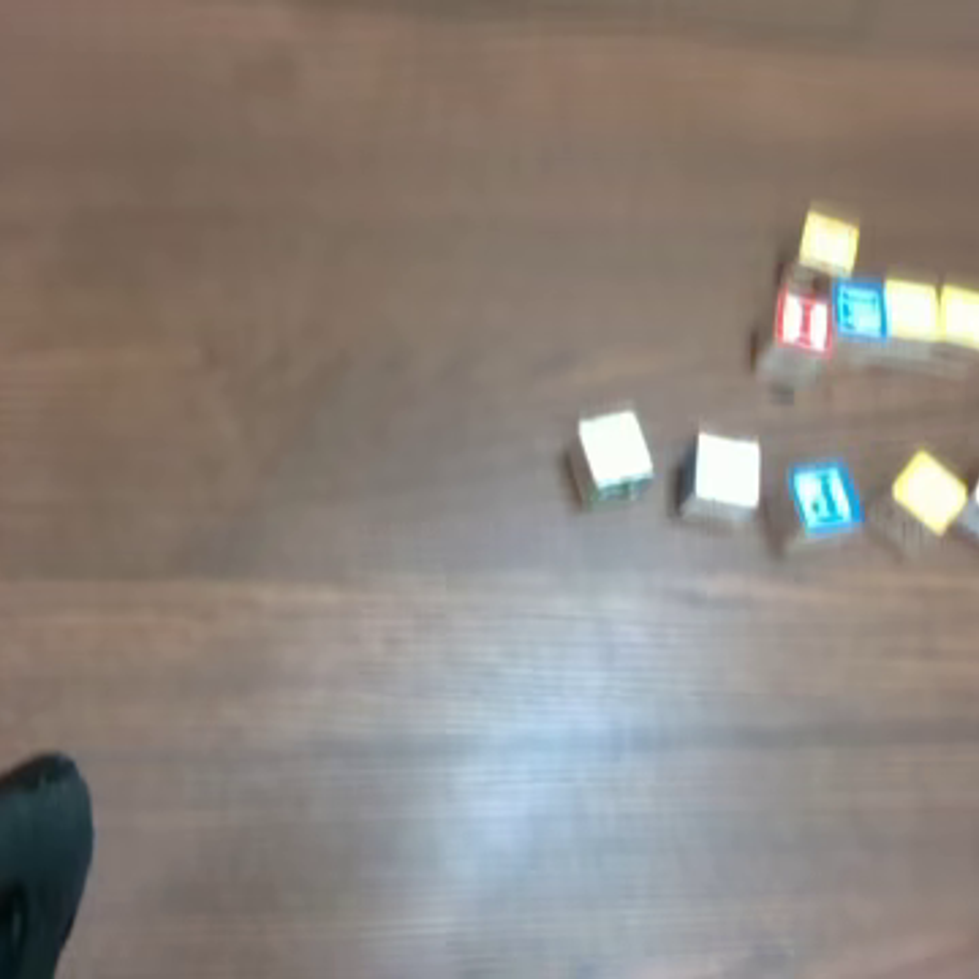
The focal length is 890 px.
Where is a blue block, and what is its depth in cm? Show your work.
Location: (825, 501)
Opposite edges: (817, 464), (834, 532)
Size in the image = √((834 − 817)² + (532 − 464)²) = 70 px
Physical size ≈ 3.4 cm
Depth = focal length × physical size / size in the image = 890 × 3.4 / 70 = 43.2 cm
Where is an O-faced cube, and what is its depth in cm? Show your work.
Location: (607, 452)
Opposite edges: (601, 414), (618, 500)
Size in the image = √((618 − 601)² + (500 − 414)²) = 88 px
Physical size ≈ 4.1 cm
Depth = focal length × physical size / size in the image = 890 × 4.1 / 88 = 41.5 cm
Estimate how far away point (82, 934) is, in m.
0.333
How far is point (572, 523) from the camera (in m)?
0.424
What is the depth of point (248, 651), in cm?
38.1
